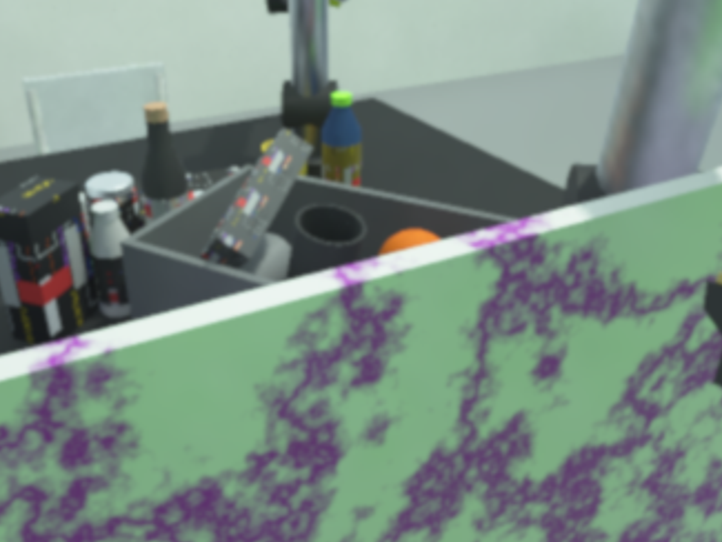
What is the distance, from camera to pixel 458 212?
865 mm

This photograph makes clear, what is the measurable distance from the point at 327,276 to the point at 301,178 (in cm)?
53.8

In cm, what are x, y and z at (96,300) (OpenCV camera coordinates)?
(-33.3, 3.7, 86.6)

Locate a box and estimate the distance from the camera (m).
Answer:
[256, 203], 0.760 m

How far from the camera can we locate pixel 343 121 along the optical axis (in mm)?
1074

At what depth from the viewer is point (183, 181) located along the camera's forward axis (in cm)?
89.8

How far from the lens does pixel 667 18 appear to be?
22.44 inches

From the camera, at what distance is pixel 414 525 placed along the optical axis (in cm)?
55.9

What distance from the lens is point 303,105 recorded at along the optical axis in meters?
1.186

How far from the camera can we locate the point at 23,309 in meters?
0.785

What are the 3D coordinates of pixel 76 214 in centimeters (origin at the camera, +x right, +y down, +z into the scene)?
(-33.2, -6.6, 79.7)

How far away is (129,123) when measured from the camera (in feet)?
7.053

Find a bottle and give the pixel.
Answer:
(109,258)
